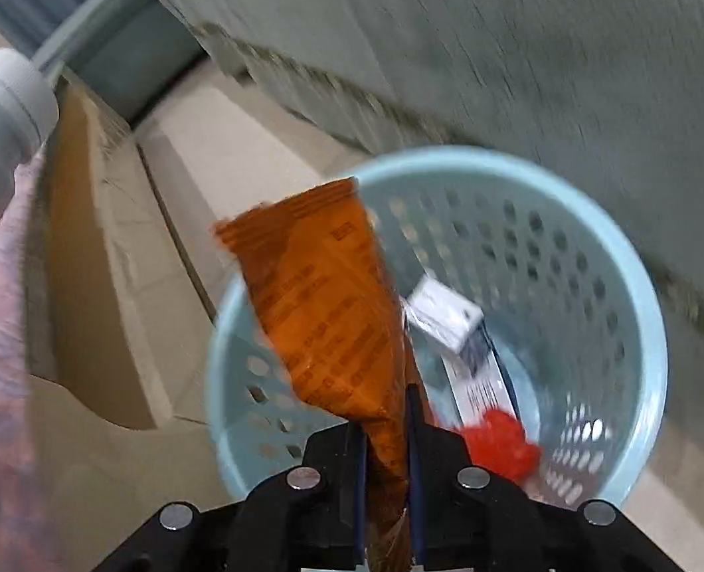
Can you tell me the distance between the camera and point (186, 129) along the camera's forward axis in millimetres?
987

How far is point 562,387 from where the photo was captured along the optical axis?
0.322 meters

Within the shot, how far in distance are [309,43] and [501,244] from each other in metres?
0.297

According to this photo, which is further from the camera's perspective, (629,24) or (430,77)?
(430,77)

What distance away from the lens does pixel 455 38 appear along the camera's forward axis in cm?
21.0

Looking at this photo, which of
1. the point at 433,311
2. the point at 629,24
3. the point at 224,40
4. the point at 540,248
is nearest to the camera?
the point at 629,24

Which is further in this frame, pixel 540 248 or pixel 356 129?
pixel 356 129

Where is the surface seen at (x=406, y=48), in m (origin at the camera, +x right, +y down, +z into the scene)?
(0.036, -0.174, 0.262)

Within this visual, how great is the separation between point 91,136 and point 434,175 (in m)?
0.754

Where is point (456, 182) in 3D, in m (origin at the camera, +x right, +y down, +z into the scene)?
(0.068, -0.069, 0.260)

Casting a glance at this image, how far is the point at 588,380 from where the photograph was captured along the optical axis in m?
0.252

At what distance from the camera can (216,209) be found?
76.3 cm

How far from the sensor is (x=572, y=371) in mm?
292

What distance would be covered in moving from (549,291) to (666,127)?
0.174 m

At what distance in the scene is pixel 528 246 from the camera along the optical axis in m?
0.273

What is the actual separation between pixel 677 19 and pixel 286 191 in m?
0.654

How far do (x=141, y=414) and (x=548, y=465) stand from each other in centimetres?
32.7

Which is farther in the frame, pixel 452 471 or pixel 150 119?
pixel 150 119

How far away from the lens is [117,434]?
21.2cm

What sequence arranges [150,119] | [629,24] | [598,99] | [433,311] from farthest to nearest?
[150,119] > [433,311] > [598,99] > [629,24]

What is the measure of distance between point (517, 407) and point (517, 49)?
328 mm

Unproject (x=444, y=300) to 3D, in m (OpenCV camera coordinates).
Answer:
(0.069, 0.011, 0.303)

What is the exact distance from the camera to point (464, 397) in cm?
36.8
